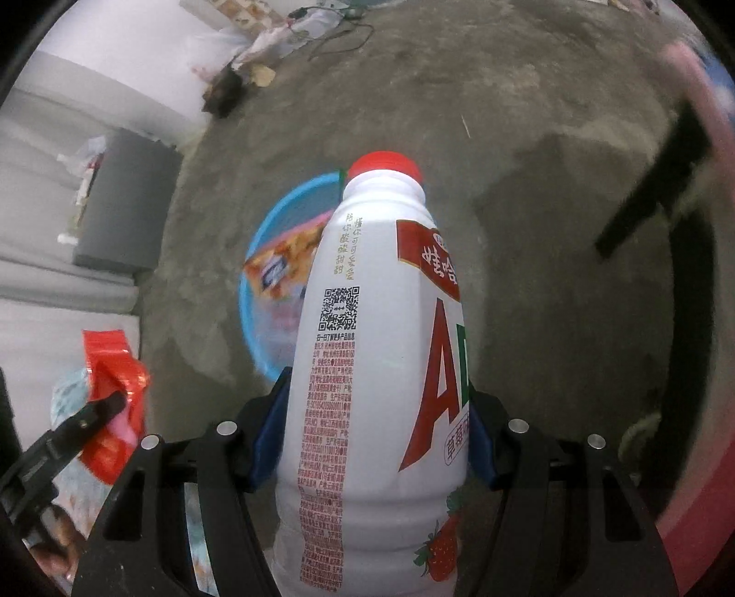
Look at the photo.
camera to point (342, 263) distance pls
88 mm
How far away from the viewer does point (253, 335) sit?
329 mm
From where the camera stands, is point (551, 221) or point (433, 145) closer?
point (551, 221)
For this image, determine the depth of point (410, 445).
63 mm
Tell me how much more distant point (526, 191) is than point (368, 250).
318 mm
